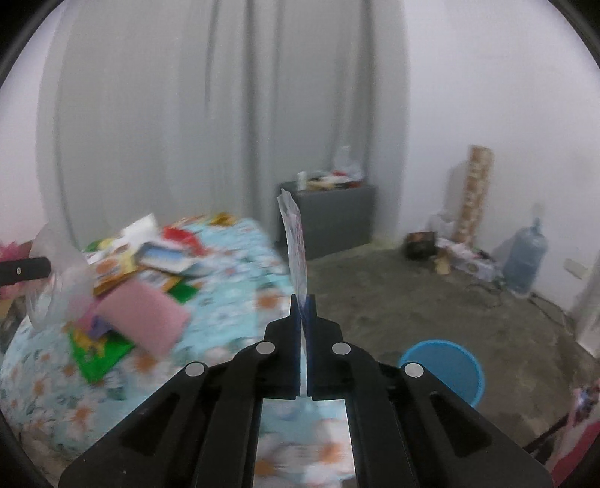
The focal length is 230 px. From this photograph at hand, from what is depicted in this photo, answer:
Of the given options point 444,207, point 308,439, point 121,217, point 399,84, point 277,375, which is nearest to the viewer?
point 277,375

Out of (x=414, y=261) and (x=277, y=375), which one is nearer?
(x=277, y=375)

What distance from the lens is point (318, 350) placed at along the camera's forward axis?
0.271 ft

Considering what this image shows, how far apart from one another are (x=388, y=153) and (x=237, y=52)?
1135mm

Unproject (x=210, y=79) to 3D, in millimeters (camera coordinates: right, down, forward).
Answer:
(-487, -880, 907)

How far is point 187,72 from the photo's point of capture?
2.720ft

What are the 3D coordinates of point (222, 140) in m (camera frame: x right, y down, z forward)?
(-0.433, -0.571, 1.089)

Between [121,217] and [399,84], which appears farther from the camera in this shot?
[399,84]

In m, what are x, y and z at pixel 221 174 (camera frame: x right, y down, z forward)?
(-0.446, -0.397, 1.164)

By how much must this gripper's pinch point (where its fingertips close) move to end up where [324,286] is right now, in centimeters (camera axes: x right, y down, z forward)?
(9.9, 15.5, 102.2)

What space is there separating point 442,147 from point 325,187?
0.971m

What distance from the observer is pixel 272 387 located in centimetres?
6.6

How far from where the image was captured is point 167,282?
0.996 ft

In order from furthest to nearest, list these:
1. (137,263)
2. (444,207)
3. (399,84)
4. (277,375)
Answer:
(444,207), (399,84), (137,263), (277,375)

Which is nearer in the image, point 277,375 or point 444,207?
point 277,375

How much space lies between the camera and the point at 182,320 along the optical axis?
0.236 m

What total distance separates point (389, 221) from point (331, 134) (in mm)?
718

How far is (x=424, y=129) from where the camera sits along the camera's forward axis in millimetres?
1256

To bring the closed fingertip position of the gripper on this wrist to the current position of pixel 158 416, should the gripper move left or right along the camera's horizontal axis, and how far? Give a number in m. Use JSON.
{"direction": "left", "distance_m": 0.045}

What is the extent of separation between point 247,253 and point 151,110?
102.9 centimetres

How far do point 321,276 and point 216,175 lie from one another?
79.3 cm

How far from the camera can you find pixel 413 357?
556 mm

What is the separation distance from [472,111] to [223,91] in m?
1.664

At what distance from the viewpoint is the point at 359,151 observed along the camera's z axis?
1.597 meters

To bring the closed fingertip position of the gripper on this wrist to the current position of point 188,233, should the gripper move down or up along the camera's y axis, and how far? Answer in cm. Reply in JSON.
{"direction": "up", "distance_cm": 6.2}

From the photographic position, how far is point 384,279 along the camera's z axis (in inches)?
47.44

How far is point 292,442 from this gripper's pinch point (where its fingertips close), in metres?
0.133
